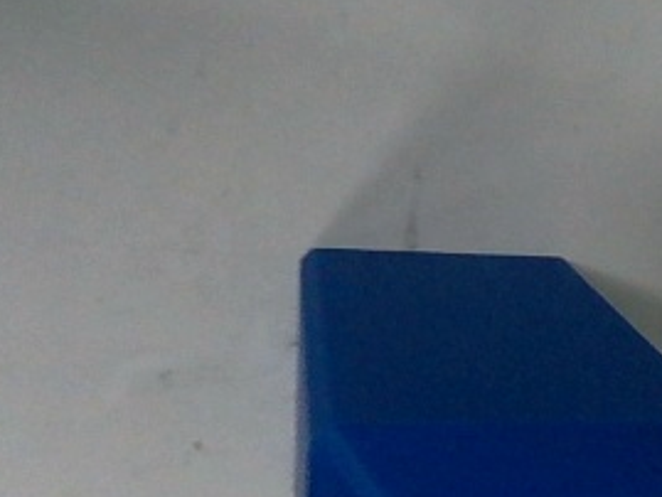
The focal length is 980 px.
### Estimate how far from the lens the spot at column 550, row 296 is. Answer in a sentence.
Its depth is about 5.5 in.

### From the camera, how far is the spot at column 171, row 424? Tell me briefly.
Approximately 6.5 in.

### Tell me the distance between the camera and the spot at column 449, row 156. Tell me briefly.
Somewhere near 6.2 in.

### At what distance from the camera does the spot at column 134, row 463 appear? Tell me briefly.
Somewhere near 6.6 in.

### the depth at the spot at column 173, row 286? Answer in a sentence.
The depth is 6.3 in.

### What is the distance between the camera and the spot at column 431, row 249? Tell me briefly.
6.3 in.

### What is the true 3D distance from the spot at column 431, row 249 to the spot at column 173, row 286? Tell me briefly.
Close to 1.6 in.

